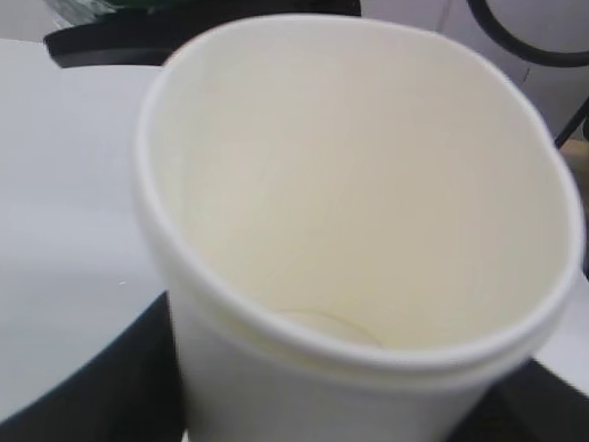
Q: Can you measure the cup located at 357,226 to the point at 52,189, in centimetres?
A: 30.3
Q: closer one? the point at 515,2 / the cup located at 357,226
A: cup located at 357,226
Q: Check if the point at 289,234 is closer to camera than the point at 52,189. Return a boolean.
A: True
Q: Judge whether the point at 267,272 lies more than 8.7 cm away from the camera. Return a boolean.
A: True
Q: The point at 410,136: less than 6.2 cm from camera? Return a boolean.
A: False
Q: does the camera sit more than 40 cm from the point at 119,105
Return a boolean.
A: True
Q: the depth at the point at 153,308, in centimetres?
A: 11.0
Q: how far is it the point at 515,2 to the point at 119,105
Give it in centimetres.
A: 150.4
